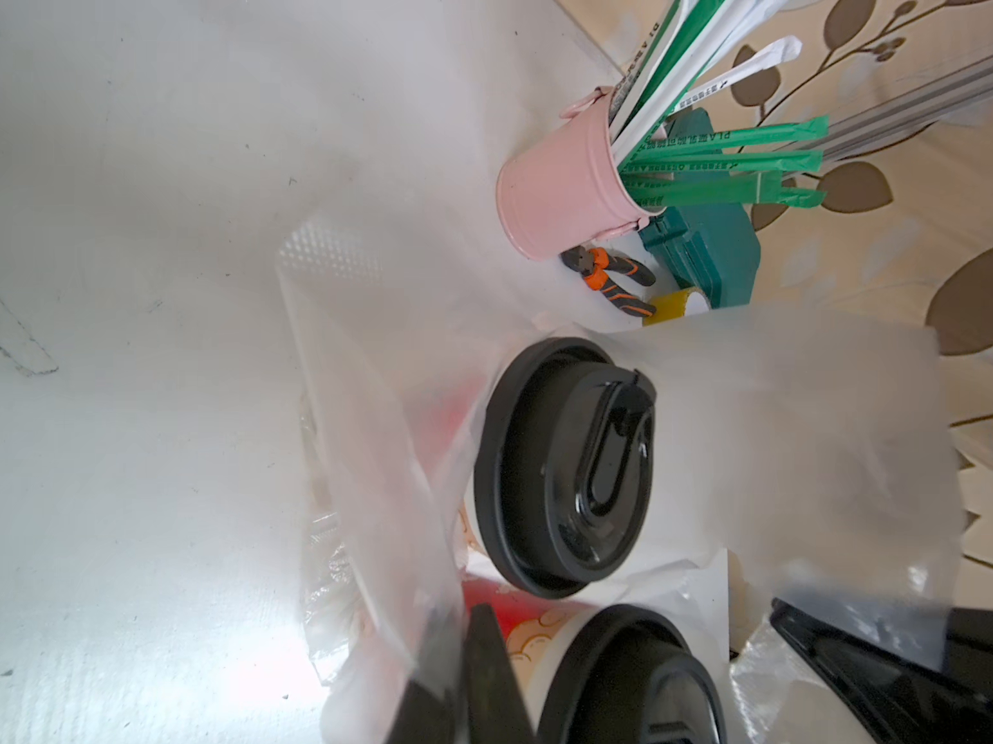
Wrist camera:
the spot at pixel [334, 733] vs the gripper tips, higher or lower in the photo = Lower
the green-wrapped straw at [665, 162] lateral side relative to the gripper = Right
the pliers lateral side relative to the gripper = Right
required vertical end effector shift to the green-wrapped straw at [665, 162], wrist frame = 0.082 m up
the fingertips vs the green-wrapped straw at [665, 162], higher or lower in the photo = Lower
